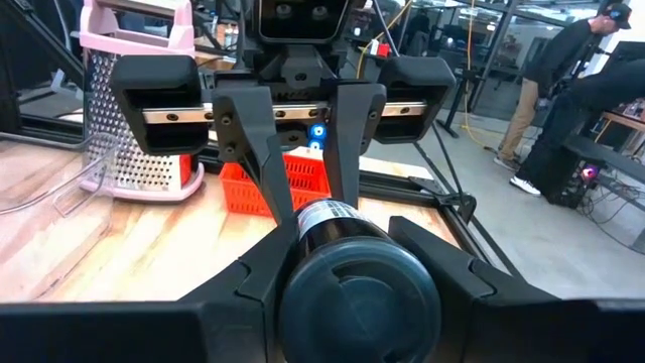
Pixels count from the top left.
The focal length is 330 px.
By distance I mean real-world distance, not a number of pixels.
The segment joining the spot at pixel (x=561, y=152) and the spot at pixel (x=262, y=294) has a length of 3576 millimeters.
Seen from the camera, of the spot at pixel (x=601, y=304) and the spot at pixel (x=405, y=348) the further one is the spot at pixel (x=405, y=348).
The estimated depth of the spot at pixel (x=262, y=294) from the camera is 61 millimeters.
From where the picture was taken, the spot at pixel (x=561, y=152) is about 2899 millimeters away.
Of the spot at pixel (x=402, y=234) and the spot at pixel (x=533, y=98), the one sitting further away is the spot at pixel (x=533, y=98).
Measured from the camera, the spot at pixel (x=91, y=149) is 411 millimeters away.
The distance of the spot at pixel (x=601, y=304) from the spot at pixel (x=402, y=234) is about 58 millimeters.
